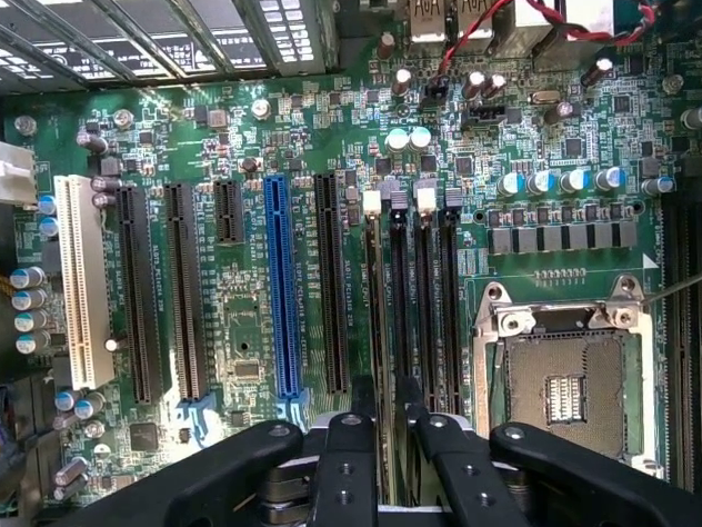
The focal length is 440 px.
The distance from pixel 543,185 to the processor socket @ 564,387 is 3.4 in.
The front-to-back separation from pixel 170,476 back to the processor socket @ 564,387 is 4.0 in.
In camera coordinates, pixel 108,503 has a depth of 3.0 in.
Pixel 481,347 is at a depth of 7.2 in.
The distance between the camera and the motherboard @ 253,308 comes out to 7.4 in.
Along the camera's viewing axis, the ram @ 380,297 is 7.2 in out.
